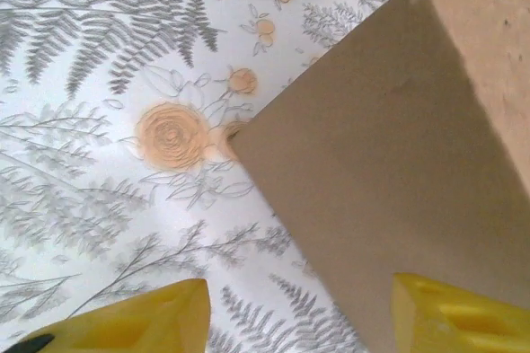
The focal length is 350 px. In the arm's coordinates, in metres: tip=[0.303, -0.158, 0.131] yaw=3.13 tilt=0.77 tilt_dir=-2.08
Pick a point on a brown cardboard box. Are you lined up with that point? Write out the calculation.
Brown cardboard box: at (416, 154)
Spot straight below the gripper: (207, 265)
Offset right in the picture ≈ 0.030 m
Offset up in the picture ≈ 0.037 m
Picture right, in the arm's axes = (cos(yaw), sin(yaw)) = (cos(3.13), sin(3.13)) = (-1.000, 0.012)
Picture up, in the arm's axes = (-sin(yaw), cos(yaw)) = (-0.012, -1.000)
Move = offset right × picture right + offset up × picture up = 0.030 × (-1.000, 0.012) + 0.037 × (-0.012, -1.000) = (-0.030, -0.037) m
New position = tip + move = (0.303, -0.158) + (-0.030, -0.037) = (0.273, -0.195) m
Length of the move = √((-0.030)² + (-0.037)²) = 0.048 m
Lined up (within 0.02 m)? 0.048 ≥ 0.02, so no
